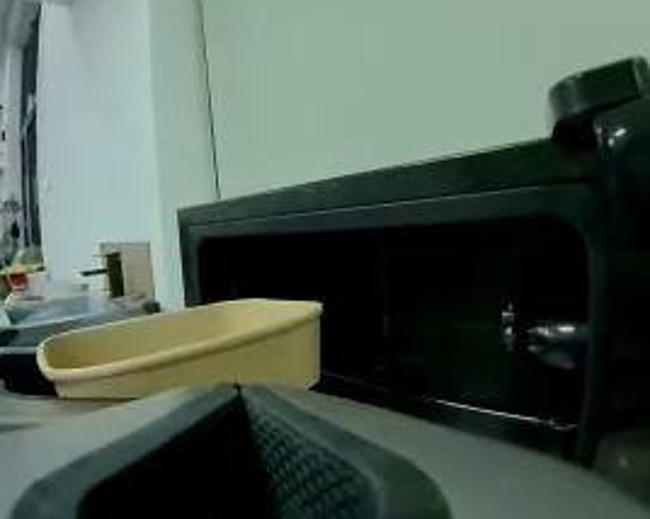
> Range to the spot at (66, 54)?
64.3 inches
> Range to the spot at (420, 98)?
29.0 inches
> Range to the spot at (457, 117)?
27.6 inches
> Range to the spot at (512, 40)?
23.5 inches
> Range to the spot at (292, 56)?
36.3 inches
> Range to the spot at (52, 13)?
73.5 inches
